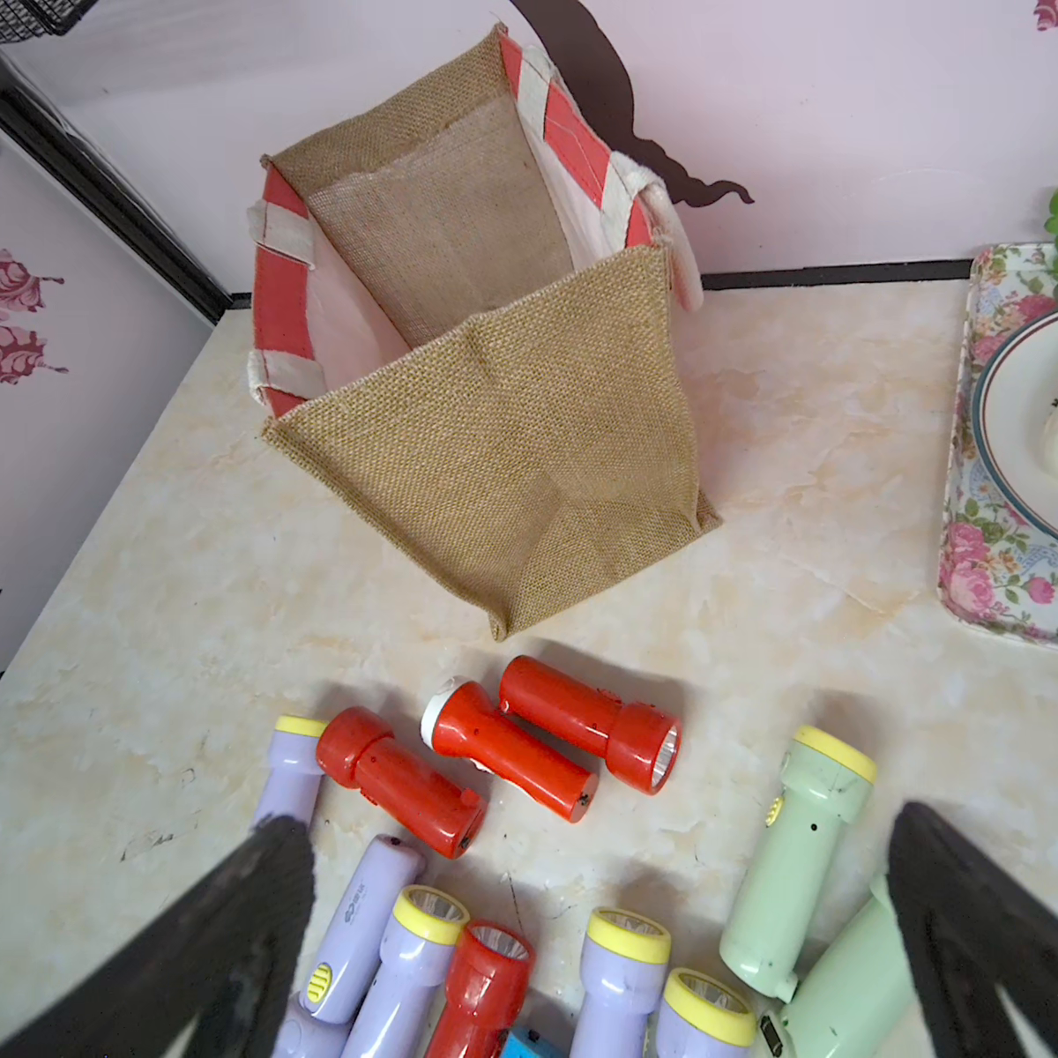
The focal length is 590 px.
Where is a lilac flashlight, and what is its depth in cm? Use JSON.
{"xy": [623, 957], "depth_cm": 30.6}
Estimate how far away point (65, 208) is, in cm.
66.3
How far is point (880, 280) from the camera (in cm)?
51.3
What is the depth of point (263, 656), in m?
0.510
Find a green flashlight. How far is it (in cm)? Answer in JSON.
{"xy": [829, 777], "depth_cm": 31.7}
